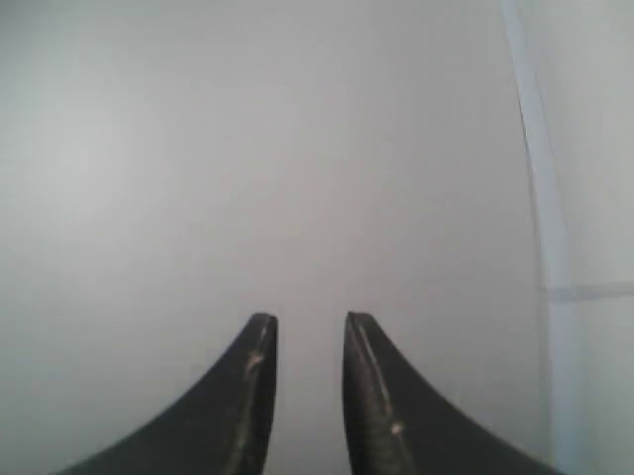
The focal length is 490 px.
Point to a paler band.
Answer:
[540,149]

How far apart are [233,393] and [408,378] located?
1.19 inches

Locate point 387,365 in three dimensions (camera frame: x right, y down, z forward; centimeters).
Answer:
(1.3, 2.7, 9.0)

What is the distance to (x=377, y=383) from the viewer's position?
3.35 inches

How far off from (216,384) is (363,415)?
0.093ft

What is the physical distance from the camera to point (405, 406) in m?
0.08

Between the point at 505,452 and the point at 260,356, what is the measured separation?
0.04 meters

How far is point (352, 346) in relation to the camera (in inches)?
4.00

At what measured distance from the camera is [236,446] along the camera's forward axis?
0.07 m

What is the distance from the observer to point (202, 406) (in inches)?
2.99

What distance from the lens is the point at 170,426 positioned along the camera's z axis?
7.0 centimetres

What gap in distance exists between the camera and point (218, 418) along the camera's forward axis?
7.3 centimetres

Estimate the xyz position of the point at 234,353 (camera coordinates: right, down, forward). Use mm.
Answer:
(-15, 26, 93)

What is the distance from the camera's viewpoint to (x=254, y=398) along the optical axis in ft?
0.27
